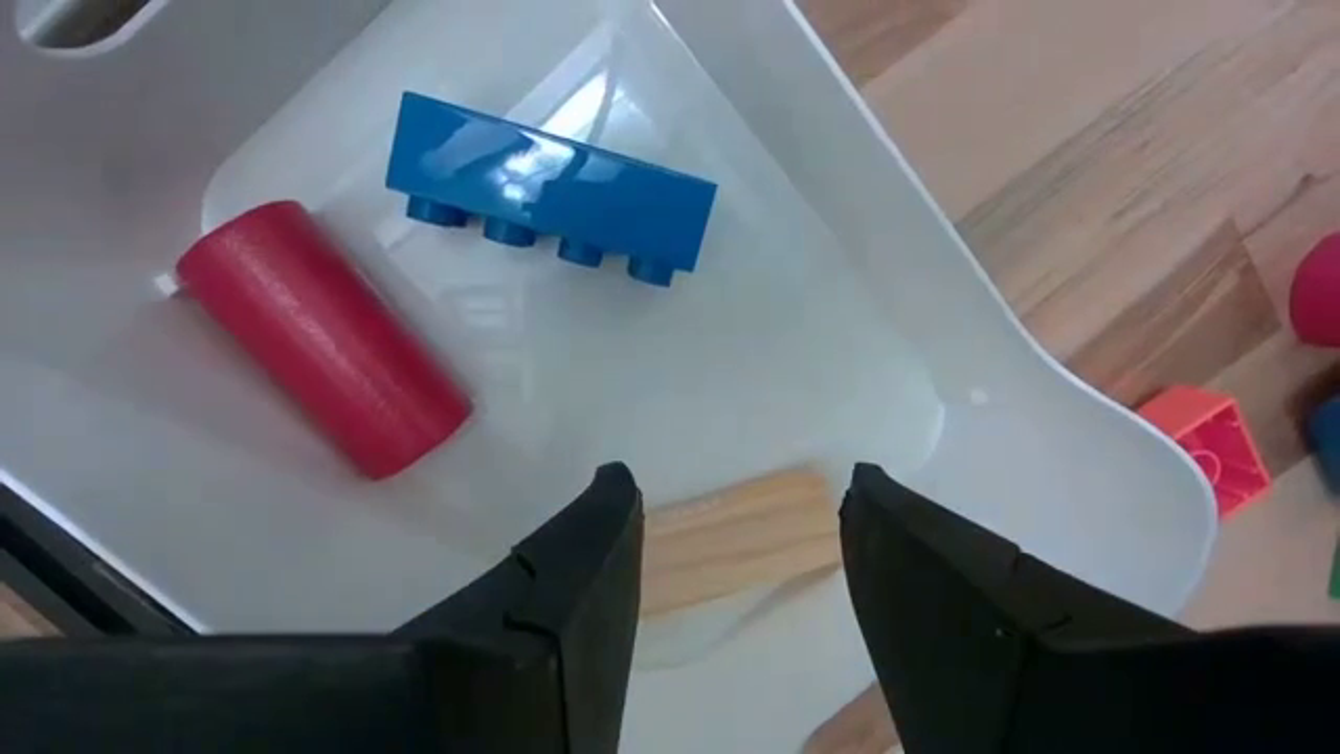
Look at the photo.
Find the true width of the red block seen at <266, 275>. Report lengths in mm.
approximately 27 mm

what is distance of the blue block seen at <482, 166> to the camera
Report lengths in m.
approximately 0.134 m

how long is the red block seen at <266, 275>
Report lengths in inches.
approximately 2.4 in

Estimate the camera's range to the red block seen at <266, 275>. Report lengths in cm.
approximately 13.8 cm

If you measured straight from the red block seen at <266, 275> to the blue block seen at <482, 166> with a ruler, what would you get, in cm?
approximately 5.1 cm

